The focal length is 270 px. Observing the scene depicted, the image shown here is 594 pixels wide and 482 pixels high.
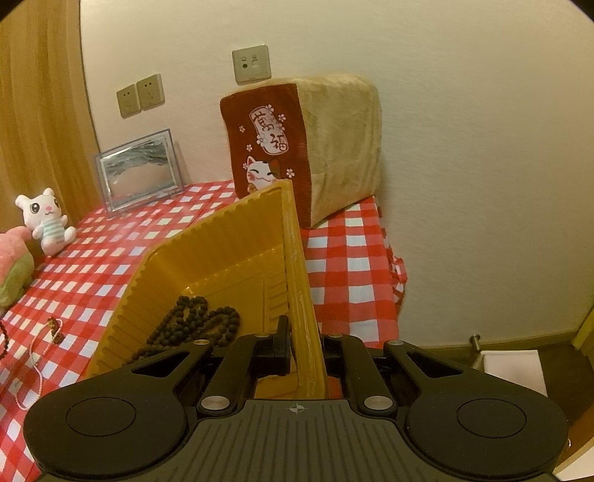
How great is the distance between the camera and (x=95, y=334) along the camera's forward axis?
11.09 inches

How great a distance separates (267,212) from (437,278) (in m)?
0.651

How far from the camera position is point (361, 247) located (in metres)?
0.365

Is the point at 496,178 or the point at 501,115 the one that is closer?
the point at 501,115

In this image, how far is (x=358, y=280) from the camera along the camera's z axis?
313mm

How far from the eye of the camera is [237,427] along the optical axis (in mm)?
49

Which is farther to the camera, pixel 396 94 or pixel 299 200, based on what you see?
pixel 396 94

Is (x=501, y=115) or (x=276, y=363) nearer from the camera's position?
(x=276, y=363)

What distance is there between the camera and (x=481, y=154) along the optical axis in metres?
0.529

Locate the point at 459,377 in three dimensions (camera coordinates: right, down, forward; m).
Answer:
(0.044, 0.033, 0.061)

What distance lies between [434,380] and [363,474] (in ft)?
0.118

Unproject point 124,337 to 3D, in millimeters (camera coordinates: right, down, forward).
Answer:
(-141, 66, 189)

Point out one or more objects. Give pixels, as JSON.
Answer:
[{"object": "dark bead string", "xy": [193, 322]}, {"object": "yellow tray", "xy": [293, 252]}]

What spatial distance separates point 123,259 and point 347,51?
0.608 m

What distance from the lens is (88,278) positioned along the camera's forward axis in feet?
1.272

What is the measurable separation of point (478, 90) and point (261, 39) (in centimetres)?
50.3

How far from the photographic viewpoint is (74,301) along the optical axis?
0.337 metres
